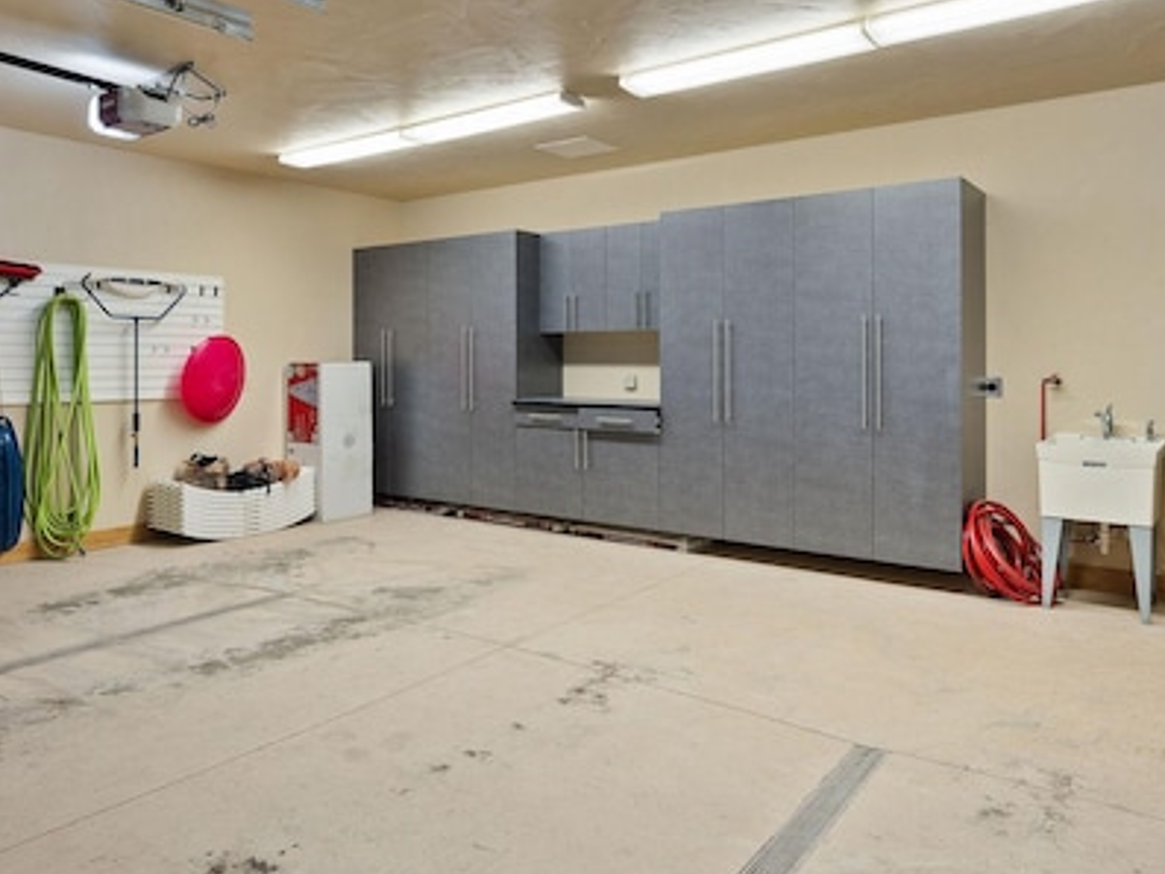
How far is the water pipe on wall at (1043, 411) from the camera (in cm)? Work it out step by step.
Edges: (1052, 373), (1047, 439)
Real span ≈ 37.2 cm
Span in pixels = √((1052 - 1047)² + (439 - 373)²) = 66 px
Focal length ≈ 870 px
Distance = focal length · real span / span in pixels = 870 · 37.2 / 66 = 490.4 cm
